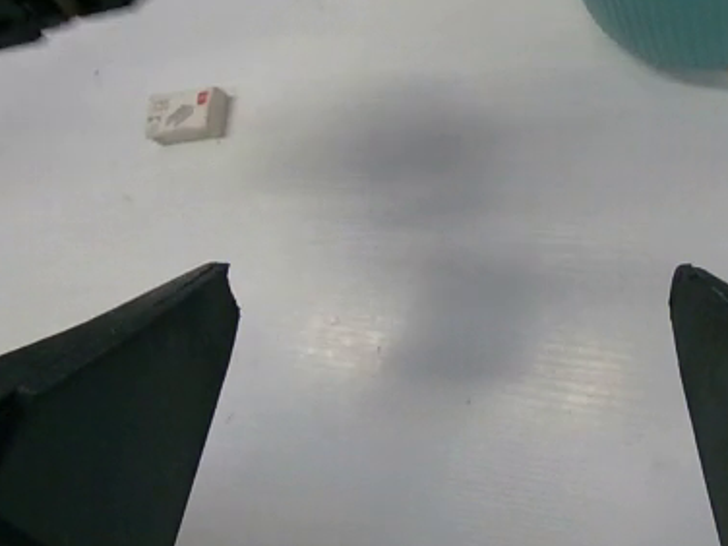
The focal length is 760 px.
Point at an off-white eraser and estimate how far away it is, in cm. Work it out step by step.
Position in the image: (181, 115)
Edge pixels: (148, 121), (227, 111)
Span in pixels = √((227 − 148)² + (121 − 111)²) = 80 px
True span ≈ 5.5 cm
Distance = focal length × true span / span in pixels = 760 × 5.5 / 80 = 52.2 cm
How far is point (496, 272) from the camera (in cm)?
40.9
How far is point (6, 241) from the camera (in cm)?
53.9
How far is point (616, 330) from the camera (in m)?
0.378
